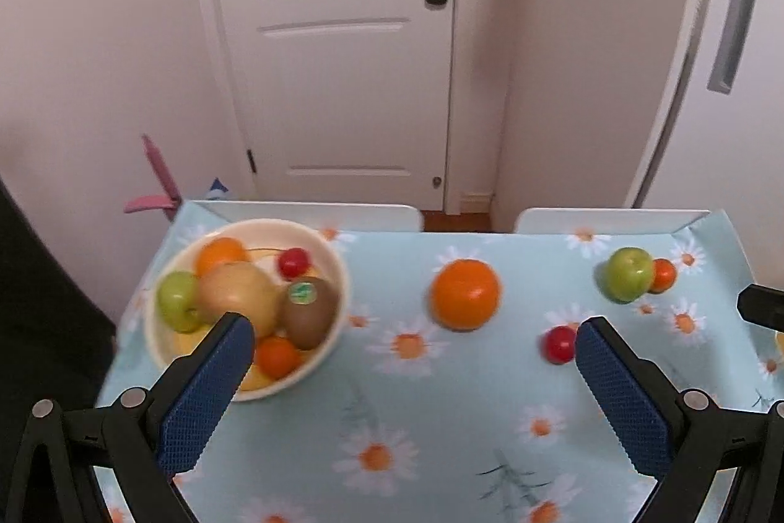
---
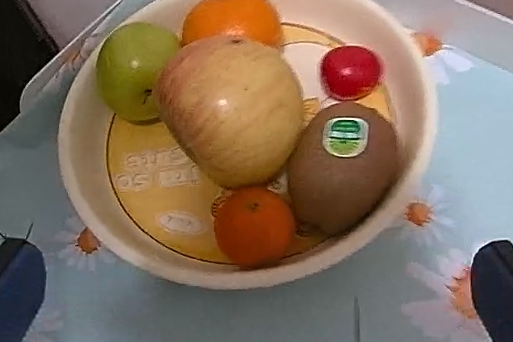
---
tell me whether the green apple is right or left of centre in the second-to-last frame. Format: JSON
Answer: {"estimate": "right"}
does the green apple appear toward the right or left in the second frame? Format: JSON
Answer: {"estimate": "left"}
